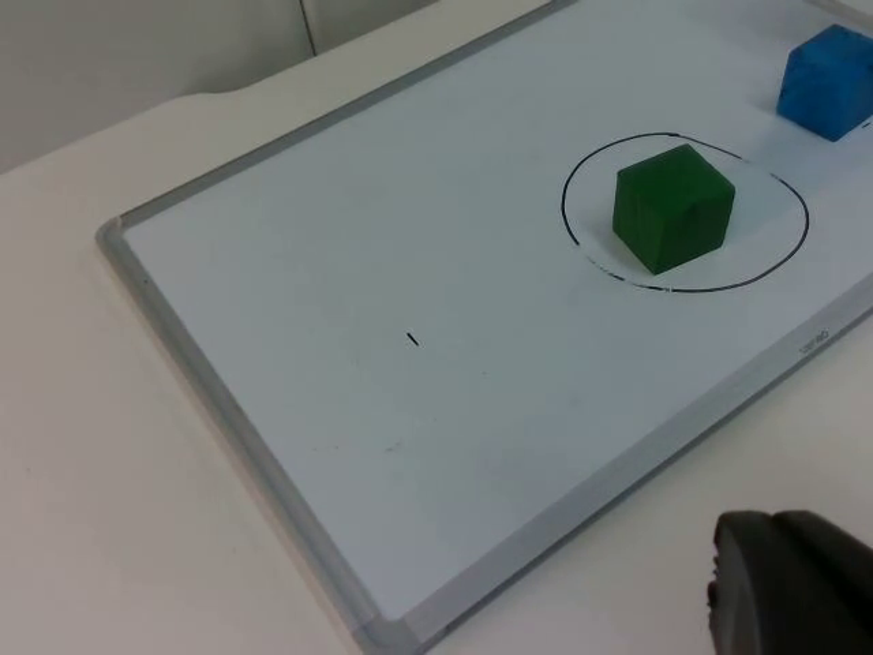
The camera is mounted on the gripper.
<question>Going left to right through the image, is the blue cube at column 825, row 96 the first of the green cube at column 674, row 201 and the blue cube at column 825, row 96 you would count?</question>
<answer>No.</answer>
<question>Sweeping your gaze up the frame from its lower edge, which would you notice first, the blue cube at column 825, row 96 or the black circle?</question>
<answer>The black circle.</answer>
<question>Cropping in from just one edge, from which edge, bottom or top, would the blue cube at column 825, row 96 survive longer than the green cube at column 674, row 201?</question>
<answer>Bottom.</answer>
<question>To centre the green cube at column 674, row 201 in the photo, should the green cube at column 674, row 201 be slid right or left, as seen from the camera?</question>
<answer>Left.</answer>
